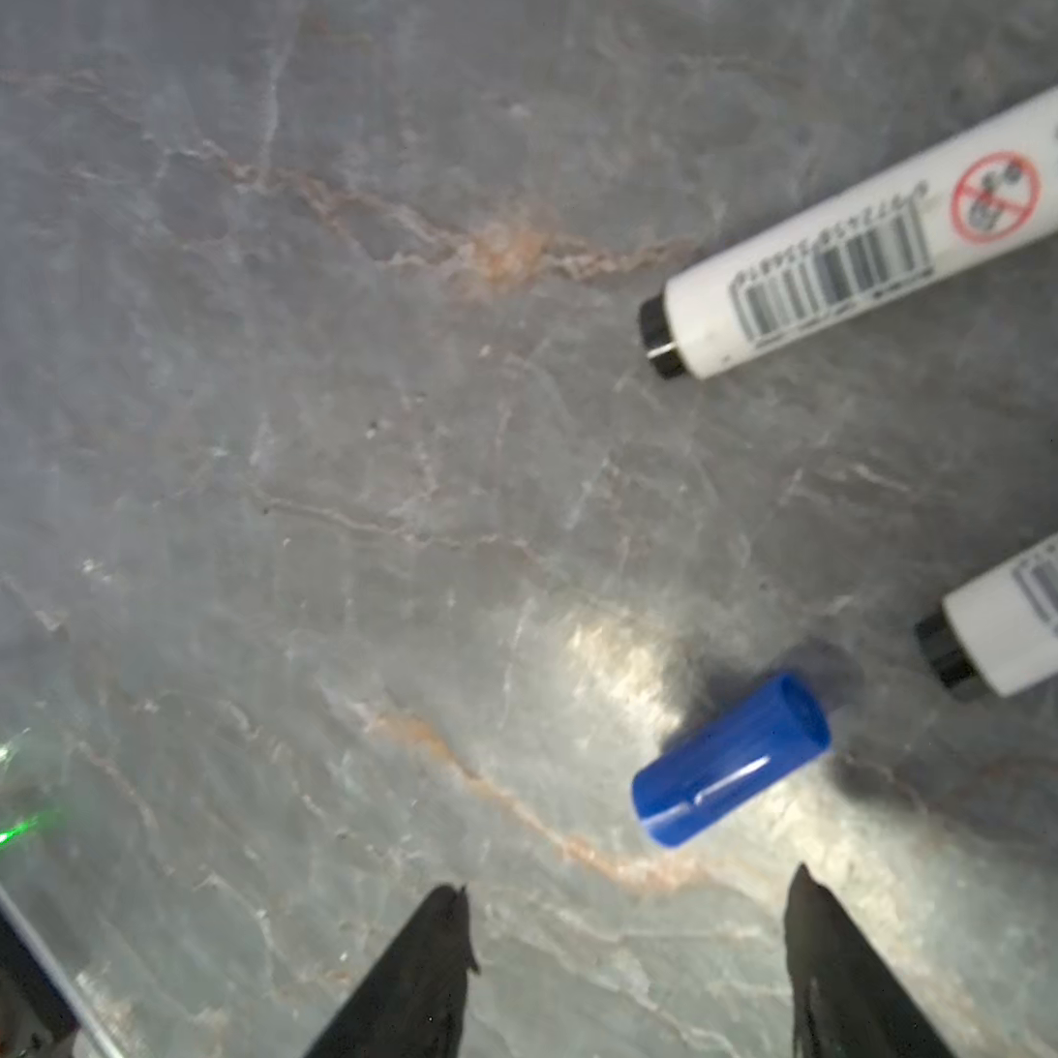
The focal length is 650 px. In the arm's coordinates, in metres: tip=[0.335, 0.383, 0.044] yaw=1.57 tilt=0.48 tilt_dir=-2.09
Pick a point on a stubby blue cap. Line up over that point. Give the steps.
Stubby blue cap: pixel (733, 761)
Where the gripper would land: (667, 839)
Gap right in the picture: about 0.011 m
Gap up in the picture: about 0.016 m
Picture right, in the arm's axes = (cos(yaw), sin(yaw)) = (cos(1.57), sin(1.57)) = (0.001, 1.000)
Picture up, in the arm's axes = (-sin(yaw), cos(yaw)) = (-1.000, 0.001)
Move = gap right * picture right + gap up * picture up = 0.011 * (0.001, 1.000) + 0.016 * (-1.000, 0.001) = (-0.016, 0.011) m
New position = tip + move = (0.335, 0.383) + (-0.016, 0.011) = (0.319, 0.394) m
Distance to move = sqrt((-0.016)^2 + 0.011^2) = 0.019 m
Lined up to begin with (within 0.02 m)? 0.019 < 0.02, so yes
